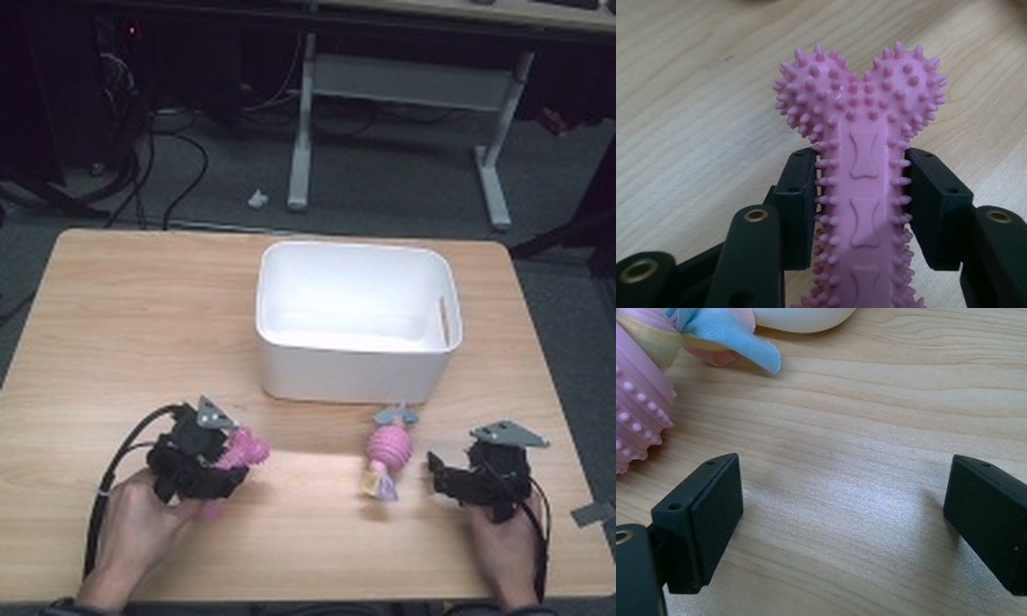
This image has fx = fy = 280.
hey which is further back, the point at (993, 122) or the pink spiked bone toy near (863, 160)
=> point at (993, 122)
Need to know the nearer one: the point at (936, 92) or the point at (845, 30).
=> point at (936, 92)
At what distance from the camera does the point at (622, 87) appear, in cm? Number only.
=> 16.1
Estimate the distance between the camera and the point at (630, 191). Give it in cm. Number only.
=> 14.7
How far does the camera sit from the point at (700, 150), in cm? Number only.
=> 15.4
How far apart are the point at (993, 122) and the pink spiked bone toy near (863, 160) in real space, point to point, in cm? Number only.
=> 12.9
Please determine how far apart the point at (622, 87) and the point at (630, 191) are. Give it in cm. Number only.
=> 6.0
how far is the point at (700, 150) from the point at (630, 138) in real life
Give it in cm. Number only.
=> 3.8
